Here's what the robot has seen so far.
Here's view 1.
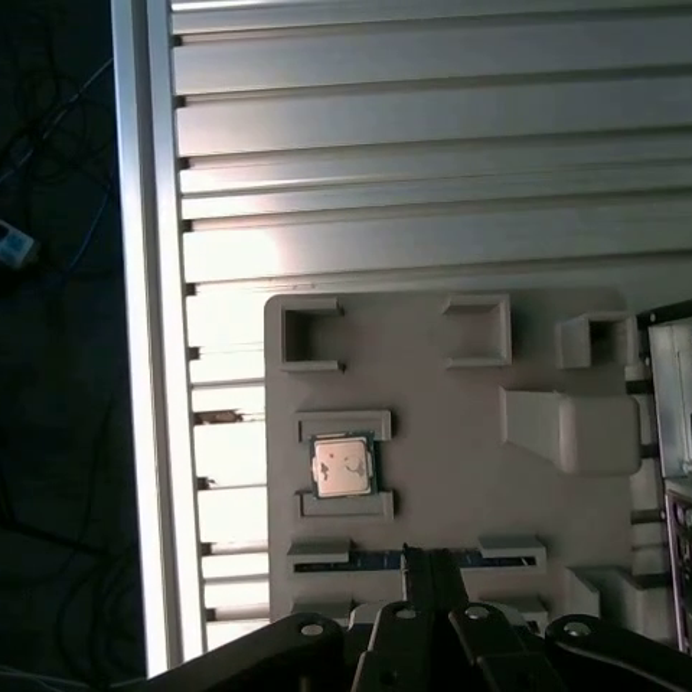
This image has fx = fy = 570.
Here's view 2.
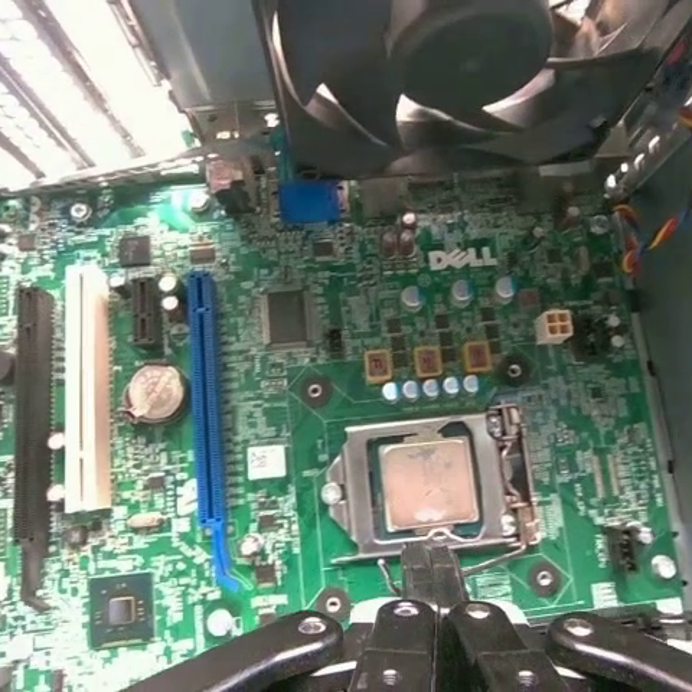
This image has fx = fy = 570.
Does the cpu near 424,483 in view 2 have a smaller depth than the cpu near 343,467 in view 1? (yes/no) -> yes
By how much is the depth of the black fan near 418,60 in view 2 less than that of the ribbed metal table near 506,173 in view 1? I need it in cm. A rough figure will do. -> 23 centimetres
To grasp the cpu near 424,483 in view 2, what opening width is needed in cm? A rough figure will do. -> approx. 3 centimetres
